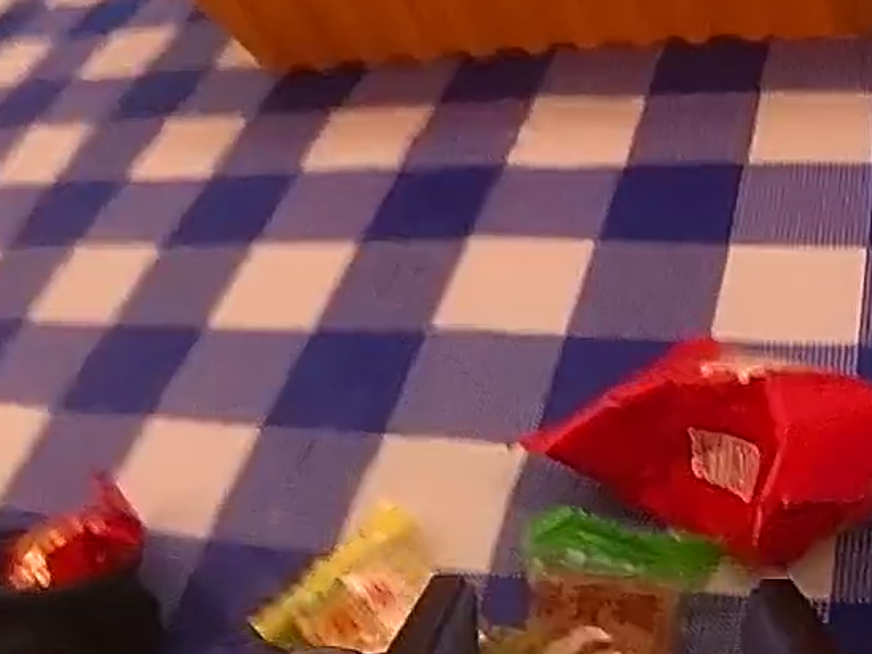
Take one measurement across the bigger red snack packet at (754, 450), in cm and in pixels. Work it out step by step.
Real size ≈ 2.8 cm
Edges: (724, 544), (784, 361)
Size in the image = √((784 − 724)² + (544 − 361)²) = 193 px
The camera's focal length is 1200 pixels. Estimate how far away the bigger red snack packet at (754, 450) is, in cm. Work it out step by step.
Distance from the camera = focal length × real size / size in the image = 1200 × 2.8 / 193 = 17.4 cm
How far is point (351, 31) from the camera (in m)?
0.31
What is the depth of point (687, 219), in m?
0.25
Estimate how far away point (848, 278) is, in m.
0.23
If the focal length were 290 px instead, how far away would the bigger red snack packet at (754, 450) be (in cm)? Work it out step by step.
Distance from the camera = focal length × real size / size in the image = 290 × 2.8 / 193 = 4.2 cm
